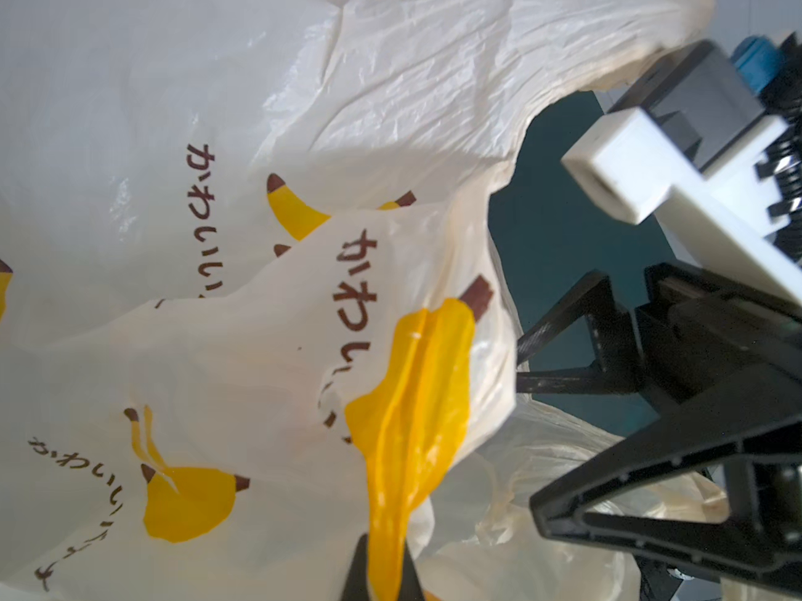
Question: How wide must the gripper open to fit around the blue connector at x=756, y=56? Report lengths in centimetres. Just the number.
Answer: 1.5

